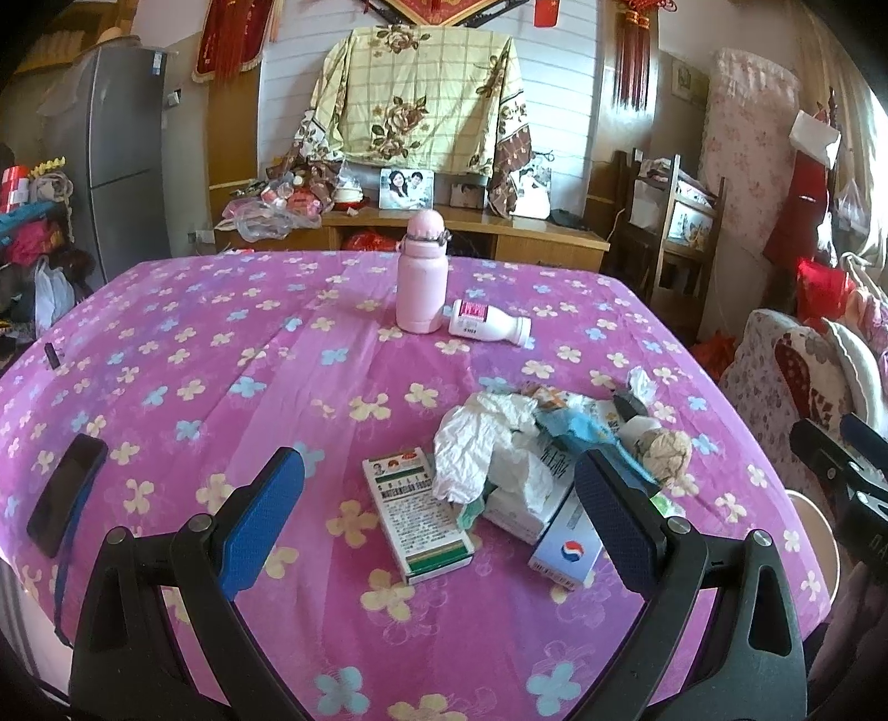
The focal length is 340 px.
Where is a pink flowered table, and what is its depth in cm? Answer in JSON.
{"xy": [222, 355], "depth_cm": 40.5}
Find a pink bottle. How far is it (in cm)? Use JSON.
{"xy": [422, 278], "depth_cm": 43.6}
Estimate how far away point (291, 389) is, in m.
0.36
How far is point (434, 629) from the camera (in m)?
0.18
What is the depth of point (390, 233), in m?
1.48
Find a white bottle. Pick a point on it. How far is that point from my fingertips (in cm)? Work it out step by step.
Where the fingertips would meet: at (438, 451), depth ≈ 13.1 cm
White bottle: at (489, 325), depth ≈ 45.2 cm
Forward = object depth - fingertip depth = 45.2 - 13.1 = 32.1 cm
Right of the fingertips ≈ 6.7 cm
Down from the fingertips ≈ -8.4 cm
Straight-line distance = √(forward² + right² + down²) = √(32.1² + 6.7² + (-8.4)²) = 33.9 cm
